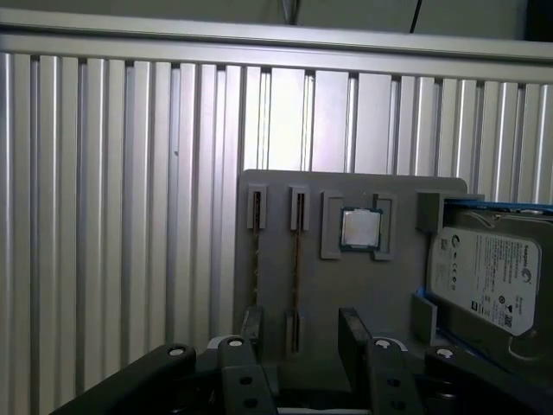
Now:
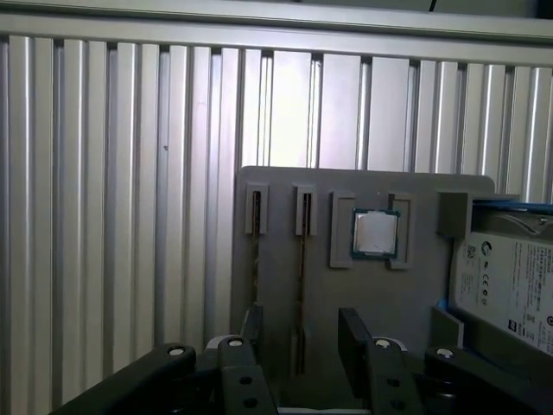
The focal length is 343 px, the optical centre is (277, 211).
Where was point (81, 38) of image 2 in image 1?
[102, 57]
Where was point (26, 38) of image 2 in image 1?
[54, 57]
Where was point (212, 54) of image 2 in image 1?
[218, 70]
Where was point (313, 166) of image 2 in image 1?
[306, 168]
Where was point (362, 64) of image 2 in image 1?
[350, 79]
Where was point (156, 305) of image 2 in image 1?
[168, 292]
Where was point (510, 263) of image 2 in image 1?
[473, 253]
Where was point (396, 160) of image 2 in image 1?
[380, 164]
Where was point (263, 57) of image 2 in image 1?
[262, 73]
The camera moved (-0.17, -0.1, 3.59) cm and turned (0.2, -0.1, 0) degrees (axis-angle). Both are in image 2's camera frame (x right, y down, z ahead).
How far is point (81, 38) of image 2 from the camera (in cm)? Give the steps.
Same point in image 1: (102, 57)
Lens distortion: small
Without the rotation = (102, 57) rotated by (-0.2, 0.1, 0) degrees = (103, 59)
Parallax in x = 103 - 81 = 22 px
Pixels from centre = 103 - 277 = -174 px
Depth = (focal length * move right - pixels from centre * move ahead) / parallax = (343 * (-0.17) - (-174) * 3.59) / 22 = (-58.31 - (-624.66)) / 22 = 566.35 / 22 = 25.7 cm
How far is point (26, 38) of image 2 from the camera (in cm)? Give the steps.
Same point in image 1: (54, 57)
Lens distortion: small
Without the rotation = (54, 57) rotated by (-0.2, 0.1, 0) degrees = (55, 59)
Parallax in x = 55 - 26 = 29 px
Pixels from centre = 55 - 277 = -222 px
Depth = (focal length * move right - pixels from centre * move ahead) / parallax = (343 * (-0.17) - (-222) * 3.59) / 29 = (-58.31 - (-796.98)) / 29 = 738.67 / 29 = 25.5 cm
